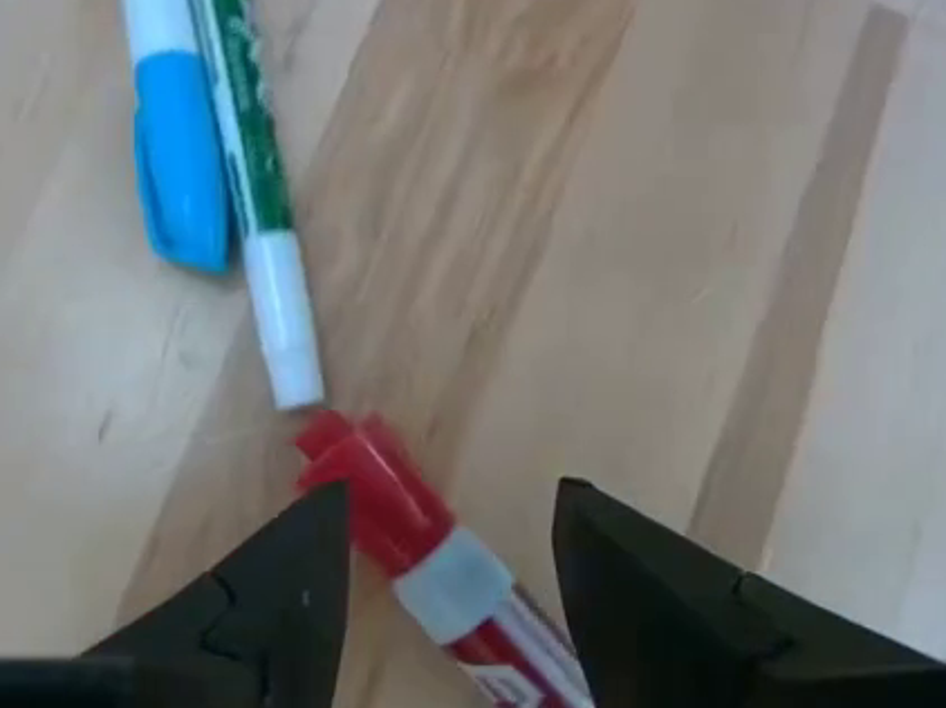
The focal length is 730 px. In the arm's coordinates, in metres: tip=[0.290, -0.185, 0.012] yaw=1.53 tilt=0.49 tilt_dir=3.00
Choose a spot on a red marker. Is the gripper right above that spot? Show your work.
Red marker: at (458, 592)
Going straight down, the gripper lands at: (445, 514)
Offset right in the picture ≈ 0.003 m
Offset up in the picture ≈ -0.013 m
Picture right, in the arm's axes = (cos(yaw), sin(yaw)) = (cos(1.53), sin(1.53)) = (0.041, 0.999)
Picture up, in the arm's axes = (-sin(yaw), cos(yaw)) = (-0.999, 0.041)
Move = offset right × picture right + offset up × picture up = 0.003 × (0.041, 0.999) + (-0.013) × (-0.999, 0.041) = (0.013, 0.002) m
New position = tip + move = (0.290, -0.185) + (0.013, 0.002) = (0.303, -0.183) m
Length of the move = √(0.013² + 0.002²) = 0.013 m
Lined up (within 0.02 m)? 0.013 < 0.02, so yes
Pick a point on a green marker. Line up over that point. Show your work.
Green marker: at (263, 238)
Going straight down, the gripper lands at: (445, 514)
Offset right in the picture ≈ -0.031 m
Offset up in the picture ≈ 0.048 m
Picture right, in the arm's axes = (cos(yaw), sin(yaw)) = (cos(1.53), sin(1.53)) = (0.041, 0.999)
Picture up, in the arm's axes = (-sin(yaw), cos(yaw)) = (-0.999, 0.041)
Move = offset right × picture right + offset up × picture up = -0.031 × (0.041, 0.999) + 0.048 × (-0.999, 0.041) = (-0.049, -0.029) m
New position = tip + move = (0.290, -0.185) + (-0.049, -0.029) = (0.241, -0.214) m
Length of the move = √((-0.049)² + (-0.029)²) = 0.057 m
Lined up before the move (within 0.02 m)? 0.057 ≥ 0.02, so no
